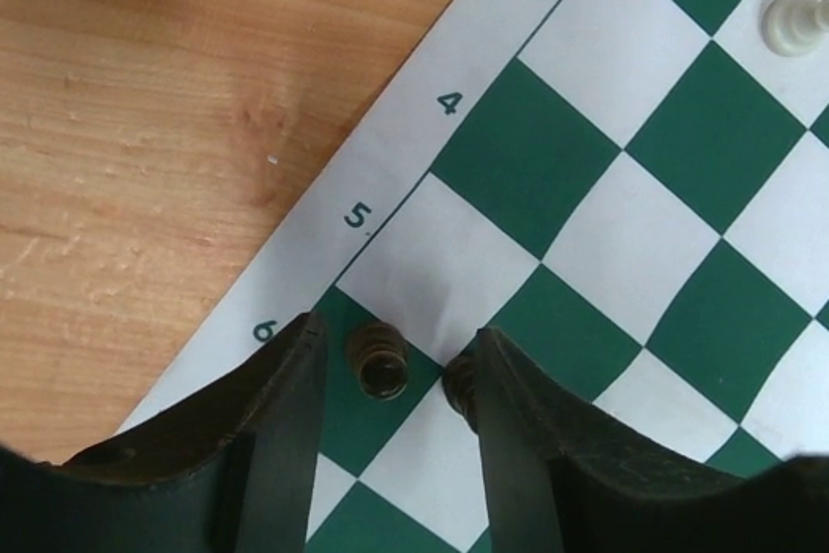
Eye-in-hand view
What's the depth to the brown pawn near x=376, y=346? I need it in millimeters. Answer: It's about 164mm away.
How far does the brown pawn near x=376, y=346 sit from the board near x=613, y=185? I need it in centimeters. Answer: Estimated: 7.4cm.
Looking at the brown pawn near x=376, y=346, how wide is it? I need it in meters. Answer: My estimate is 0.014m.
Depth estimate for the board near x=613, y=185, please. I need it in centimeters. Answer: I'd say 17.7cm.
